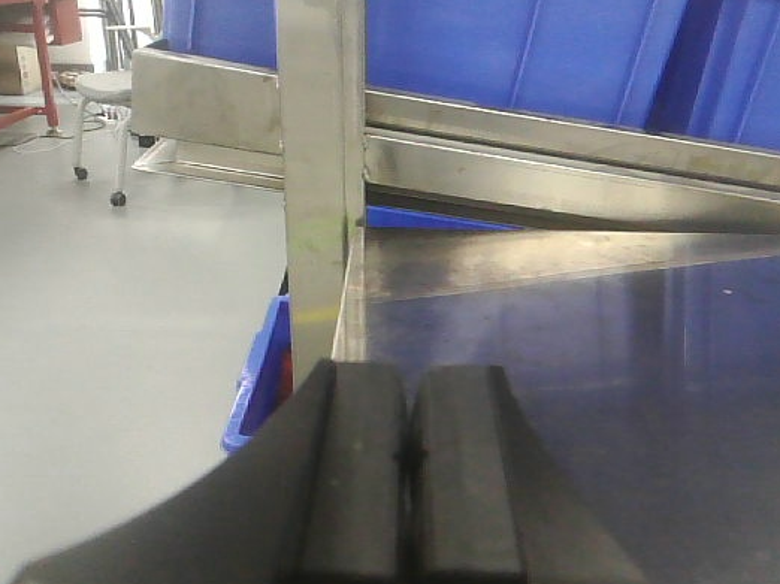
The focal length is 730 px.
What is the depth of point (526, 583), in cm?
6.7
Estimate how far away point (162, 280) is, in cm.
207.7
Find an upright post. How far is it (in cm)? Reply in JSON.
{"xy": [320, 138], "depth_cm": 59.3}
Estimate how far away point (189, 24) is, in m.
0.666
